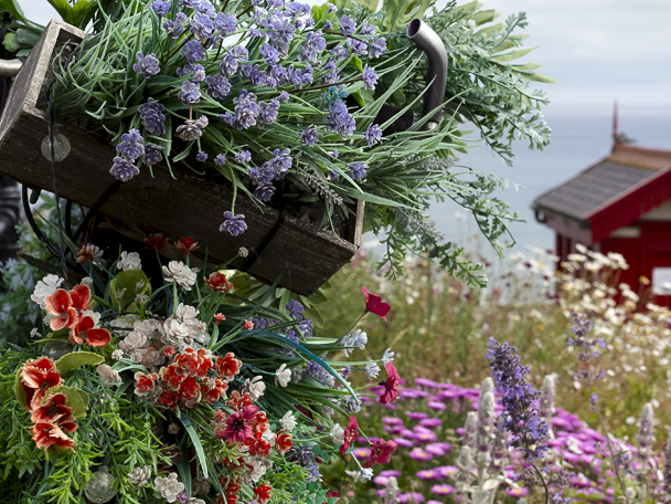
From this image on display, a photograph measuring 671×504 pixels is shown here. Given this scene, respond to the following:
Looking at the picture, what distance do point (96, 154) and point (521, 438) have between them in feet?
3.35

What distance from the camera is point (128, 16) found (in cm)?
135

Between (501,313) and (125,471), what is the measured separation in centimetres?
498

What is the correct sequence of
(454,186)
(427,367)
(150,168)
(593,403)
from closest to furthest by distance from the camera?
(150,168), (454,186), (593,403), (427,367)

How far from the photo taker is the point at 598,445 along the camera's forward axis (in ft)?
10.5

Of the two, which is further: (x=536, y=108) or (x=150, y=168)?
(x=536, y=108)

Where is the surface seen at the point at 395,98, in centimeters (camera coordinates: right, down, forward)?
(10, -26, 155)

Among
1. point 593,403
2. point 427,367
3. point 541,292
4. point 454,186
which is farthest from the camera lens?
point 541,292

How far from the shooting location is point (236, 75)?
1.30 m

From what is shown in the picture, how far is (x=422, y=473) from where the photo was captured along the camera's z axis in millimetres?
2910

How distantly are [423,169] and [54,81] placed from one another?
21.4 inches

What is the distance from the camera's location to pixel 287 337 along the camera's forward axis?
148cm

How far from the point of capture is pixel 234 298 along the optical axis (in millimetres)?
1481

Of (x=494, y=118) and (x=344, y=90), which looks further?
(x=494, y=118)

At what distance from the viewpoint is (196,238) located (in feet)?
4.67

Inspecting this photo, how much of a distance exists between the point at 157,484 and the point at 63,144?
1.56 feet

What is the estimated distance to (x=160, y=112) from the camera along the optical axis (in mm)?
1255

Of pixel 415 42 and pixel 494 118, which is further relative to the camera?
pixel 494 118

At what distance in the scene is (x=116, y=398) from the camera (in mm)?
1297

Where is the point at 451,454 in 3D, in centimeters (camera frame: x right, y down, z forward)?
(45, 79, 356)

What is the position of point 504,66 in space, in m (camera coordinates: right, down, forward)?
(0.31, -0.34, 1.65)

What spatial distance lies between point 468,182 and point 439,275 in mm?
4567

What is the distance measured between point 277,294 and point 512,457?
1508 mm
